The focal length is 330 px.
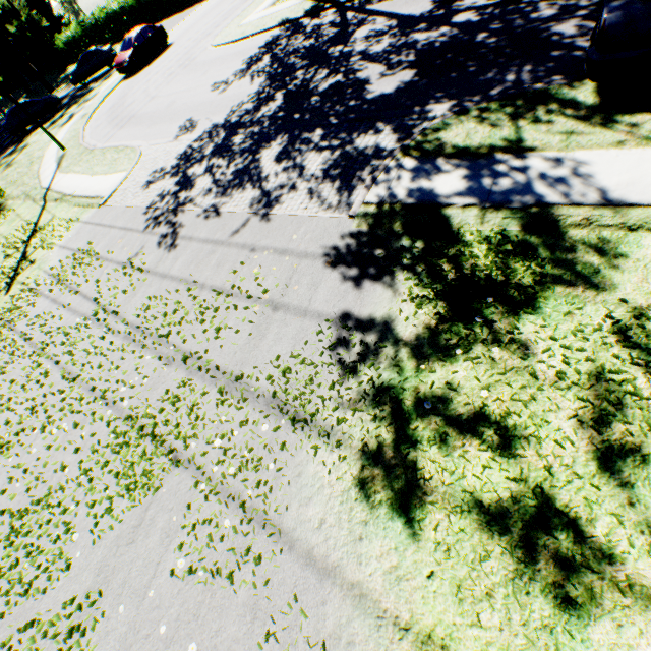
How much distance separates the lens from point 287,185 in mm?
7461

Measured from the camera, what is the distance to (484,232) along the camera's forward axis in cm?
479

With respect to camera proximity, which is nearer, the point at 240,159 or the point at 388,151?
the point at 388,151

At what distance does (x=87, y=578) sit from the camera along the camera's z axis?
4.15 meters

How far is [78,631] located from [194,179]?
9.74m

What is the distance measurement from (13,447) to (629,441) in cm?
919

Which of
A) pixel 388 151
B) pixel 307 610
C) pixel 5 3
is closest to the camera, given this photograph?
pixel 307 610

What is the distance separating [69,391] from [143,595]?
4.30 m

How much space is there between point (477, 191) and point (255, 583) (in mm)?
6000

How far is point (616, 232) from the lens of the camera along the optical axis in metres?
4.05

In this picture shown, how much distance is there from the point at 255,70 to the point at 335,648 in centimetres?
1704

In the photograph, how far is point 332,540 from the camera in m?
3.39

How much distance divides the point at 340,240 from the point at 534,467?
434cm

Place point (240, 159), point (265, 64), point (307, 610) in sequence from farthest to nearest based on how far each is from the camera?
point (265, 64) → point (240, 159) → point (307, 610)

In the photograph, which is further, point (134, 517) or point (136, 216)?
point (136, 216)

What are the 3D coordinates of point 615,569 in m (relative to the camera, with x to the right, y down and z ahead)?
(2.30, 1.93, 2.58)

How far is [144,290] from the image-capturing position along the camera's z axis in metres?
7.34

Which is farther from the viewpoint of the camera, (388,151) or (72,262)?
(72,262)

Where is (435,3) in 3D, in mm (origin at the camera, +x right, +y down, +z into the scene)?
(3436, -10022, 10133)

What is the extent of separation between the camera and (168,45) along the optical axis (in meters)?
25.1

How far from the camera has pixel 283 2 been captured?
60.2 ft

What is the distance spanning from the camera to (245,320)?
5.62 metres

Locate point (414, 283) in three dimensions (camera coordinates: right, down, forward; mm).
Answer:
(1280, -607, 4680)
